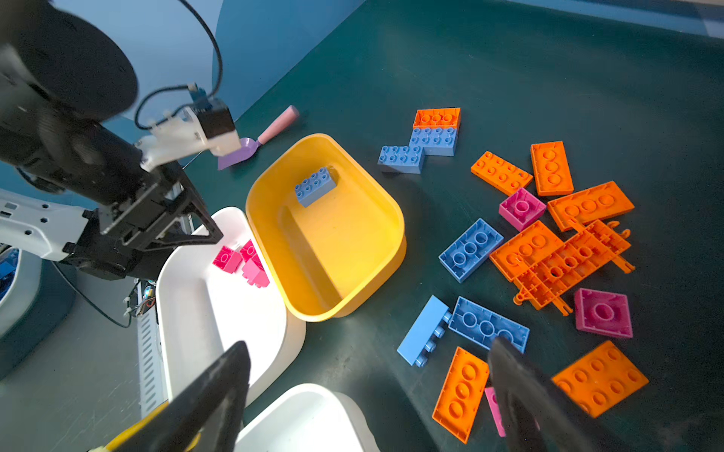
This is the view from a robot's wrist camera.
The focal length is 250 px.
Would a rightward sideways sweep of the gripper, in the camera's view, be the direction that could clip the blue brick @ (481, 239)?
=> yes
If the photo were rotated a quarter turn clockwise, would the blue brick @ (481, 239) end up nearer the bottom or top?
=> bottom
